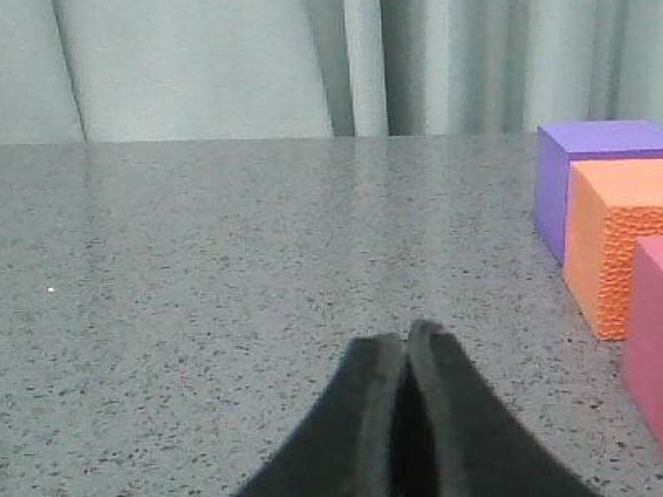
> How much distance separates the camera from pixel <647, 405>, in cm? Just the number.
28
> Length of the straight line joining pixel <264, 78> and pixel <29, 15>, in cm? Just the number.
18
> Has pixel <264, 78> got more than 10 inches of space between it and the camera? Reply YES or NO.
YES
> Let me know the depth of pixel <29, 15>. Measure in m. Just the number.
0.63
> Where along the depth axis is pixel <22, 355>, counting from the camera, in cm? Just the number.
35
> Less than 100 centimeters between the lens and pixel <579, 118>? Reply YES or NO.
YES
